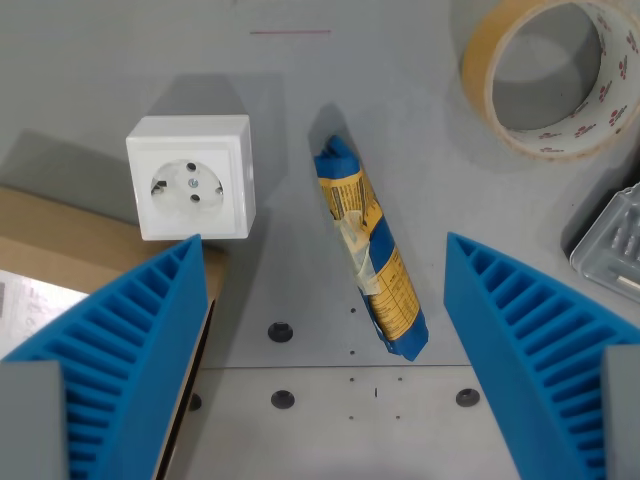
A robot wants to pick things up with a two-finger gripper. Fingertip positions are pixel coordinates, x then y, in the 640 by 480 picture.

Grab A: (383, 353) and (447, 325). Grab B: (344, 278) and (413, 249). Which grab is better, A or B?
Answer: B

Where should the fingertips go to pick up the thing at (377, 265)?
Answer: [[333, 262], [410, 233]]

